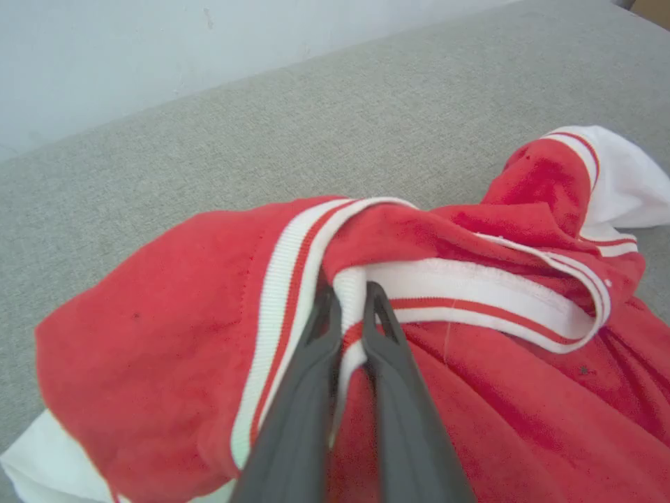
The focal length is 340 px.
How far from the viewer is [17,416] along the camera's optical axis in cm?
14.5

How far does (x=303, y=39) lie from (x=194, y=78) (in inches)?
5.54

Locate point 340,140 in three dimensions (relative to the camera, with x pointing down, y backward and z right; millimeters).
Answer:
(-77, -239, 3)

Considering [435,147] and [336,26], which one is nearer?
[435,147]

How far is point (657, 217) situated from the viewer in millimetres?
180

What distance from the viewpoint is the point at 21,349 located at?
16.1cm

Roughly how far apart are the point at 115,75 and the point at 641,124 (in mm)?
496

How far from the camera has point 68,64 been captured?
1.089 feet

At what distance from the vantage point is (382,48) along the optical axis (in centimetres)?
32.4

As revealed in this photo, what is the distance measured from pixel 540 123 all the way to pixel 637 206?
0.108 m

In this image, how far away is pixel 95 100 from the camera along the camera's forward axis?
0.368m

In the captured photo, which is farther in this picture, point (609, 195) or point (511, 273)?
point (609, 195)

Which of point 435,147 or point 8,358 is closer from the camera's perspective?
point 8,358

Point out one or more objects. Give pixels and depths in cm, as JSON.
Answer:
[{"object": "pale wall", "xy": [59, 63], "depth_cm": 32.8}]

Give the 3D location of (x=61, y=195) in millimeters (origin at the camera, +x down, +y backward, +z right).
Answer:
(-34, -217, -165)

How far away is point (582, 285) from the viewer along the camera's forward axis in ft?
0.428

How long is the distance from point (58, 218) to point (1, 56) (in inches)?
8.76

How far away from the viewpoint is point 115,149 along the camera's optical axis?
24.3 centimetres
